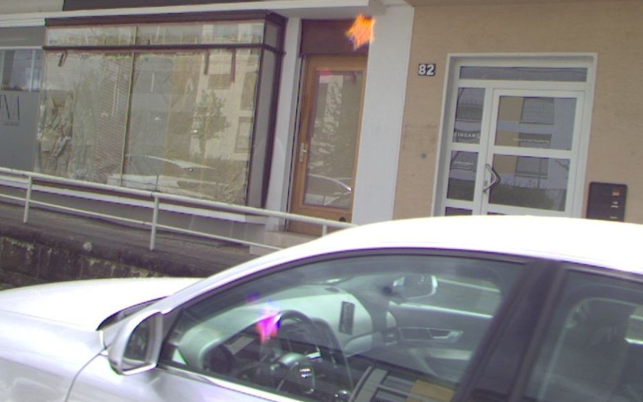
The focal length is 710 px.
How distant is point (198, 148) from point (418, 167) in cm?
302

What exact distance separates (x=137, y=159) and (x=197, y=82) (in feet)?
4.72

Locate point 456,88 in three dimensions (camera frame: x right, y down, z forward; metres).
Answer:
(1.58, -1.29, 8.50)

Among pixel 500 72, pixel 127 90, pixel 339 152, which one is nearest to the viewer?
pixel 500 72

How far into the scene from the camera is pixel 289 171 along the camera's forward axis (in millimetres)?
9469

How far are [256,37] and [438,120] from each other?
2.63 meters

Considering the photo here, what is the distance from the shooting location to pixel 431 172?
8449mm

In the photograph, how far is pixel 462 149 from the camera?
8501mm

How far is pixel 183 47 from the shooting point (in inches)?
382

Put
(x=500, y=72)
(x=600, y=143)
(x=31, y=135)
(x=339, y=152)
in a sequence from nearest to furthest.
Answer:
(x=600, y=143), (x=500, y=72), (x=339, y=152), (x=31, y=135)

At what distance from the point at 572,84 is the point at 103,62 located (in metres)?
6.55

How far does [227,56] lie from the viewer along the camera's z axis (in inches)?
371

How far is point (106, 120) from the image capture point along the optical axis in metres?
10.4

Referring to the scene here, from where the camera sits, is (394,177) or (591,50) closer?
(591,50)

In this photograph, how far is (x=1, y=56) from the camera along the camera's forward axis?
12973 mm

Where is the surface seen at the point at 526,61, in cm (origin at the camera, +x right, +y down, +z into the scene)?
(229, -151, 814)

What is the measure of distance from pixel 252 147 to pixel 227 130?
1.47ft

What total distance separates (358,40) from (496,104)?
191cm

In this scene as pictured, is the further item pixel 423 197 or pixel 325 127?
pixel 325 127

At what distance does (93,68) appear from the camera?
1062cm

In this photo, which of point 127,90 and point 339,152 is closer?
point 339,152

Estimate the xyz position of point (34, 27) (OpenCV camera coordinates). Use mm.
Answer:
(-4634, -2696, 11271)

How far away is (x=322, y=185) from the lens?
31.0ft
